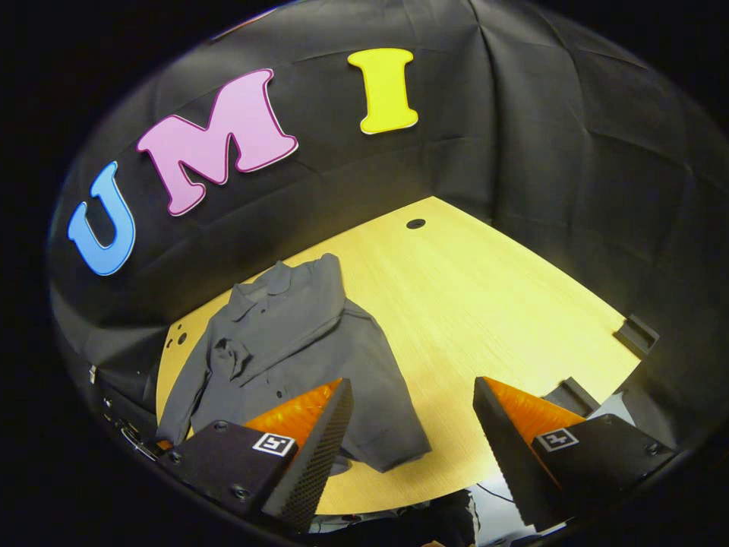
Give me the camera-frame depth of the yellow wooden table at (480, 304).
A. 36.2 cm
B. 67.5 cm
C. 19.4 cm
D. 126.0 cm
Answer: A
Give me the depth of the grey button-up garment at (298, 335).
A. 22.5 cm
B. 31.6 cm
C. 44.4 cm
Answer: C
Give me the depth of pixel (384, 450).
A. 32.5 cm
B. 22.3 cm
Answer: B
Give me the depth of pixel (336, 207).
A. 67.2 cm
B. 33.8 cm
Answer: A
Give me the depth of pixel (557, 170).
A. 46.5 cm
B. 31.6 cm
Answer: A
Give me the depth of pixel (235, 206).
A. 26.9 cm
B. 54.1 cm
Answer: B
